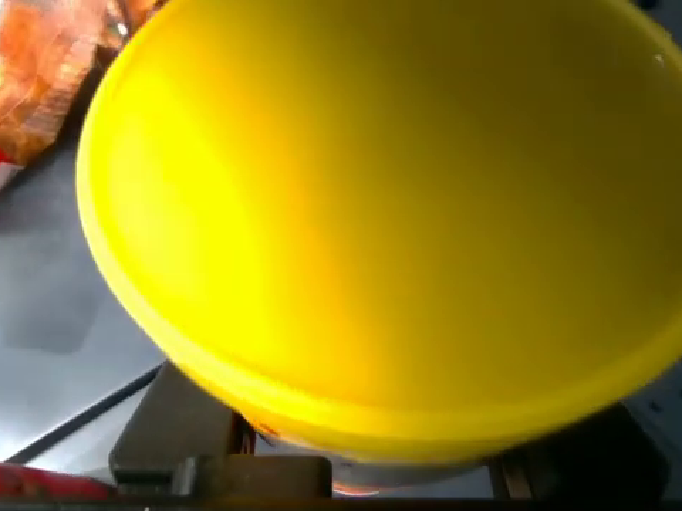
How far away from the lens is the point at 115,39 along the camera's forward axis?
0.27 metres

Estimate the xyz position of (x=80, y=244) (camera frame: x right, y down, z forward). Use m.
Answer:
(-0.163, -0.006, 0.284)

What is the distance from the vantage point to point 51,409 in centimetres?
23.3

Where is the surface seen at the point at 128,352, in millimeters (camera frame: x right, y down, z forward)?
(-116, 53, 249)

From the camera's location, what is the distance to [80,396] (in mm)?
236

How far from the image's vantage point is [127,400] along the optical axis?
0.23 metres

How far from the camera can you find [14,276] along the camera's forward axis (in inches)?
10.74

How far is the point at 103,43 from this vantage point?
0.27m

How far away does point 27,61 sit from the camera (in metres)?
0.26

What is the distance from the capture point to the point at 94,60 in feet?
0.90

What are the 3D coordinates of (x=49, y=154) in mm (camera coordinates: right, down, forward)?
(-207, -72, 321)

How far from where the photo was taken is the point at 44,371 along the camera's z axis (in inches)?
9.57
